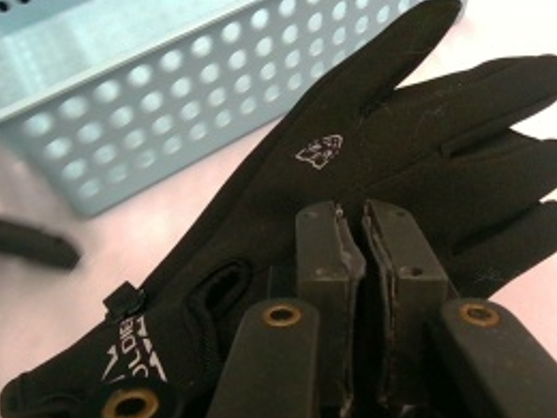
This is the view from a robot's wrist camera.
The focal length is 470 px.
how far is the point at 67,136 from the point at 35,67 in real life
[inches] Say it as you would aloud.
Six inches
So is the point at 71,82 further from the camera than 3.3 inches, would you say? Answer yes or no.
Yes
The point at 1,43 and the point at 67,136: which one is nearer to the camera?
The point at 67,136
Could you estimate how far the point at 71,153 is from the camera? [inches] Say it as you would aloud.
Eight inches
Does the point at 241,127 or the point at 110,414 sit farther from the camera?
The point at 241,127
Estimate the camera's range to the point at 35,67. [inches] Say it as you would aloud.
Thirteen inches
